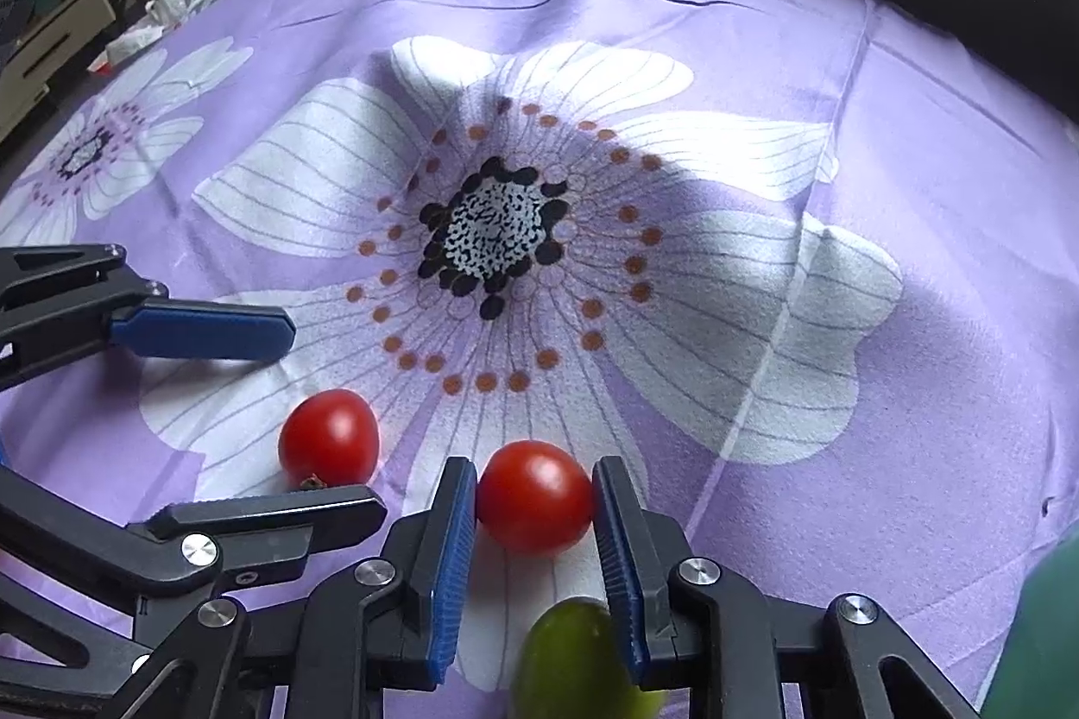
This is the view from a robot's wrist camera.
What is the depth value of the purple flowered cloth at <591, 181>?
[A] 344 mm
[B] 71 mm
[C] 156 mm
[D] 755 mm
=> [C] 156 mm
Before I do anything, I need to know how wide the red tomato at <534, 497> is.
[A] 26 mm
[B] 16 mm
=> [A] 26 mm
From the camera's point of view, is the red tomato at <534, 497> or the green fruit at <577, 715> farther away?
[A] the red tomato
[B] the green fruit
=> [A] the red tomato
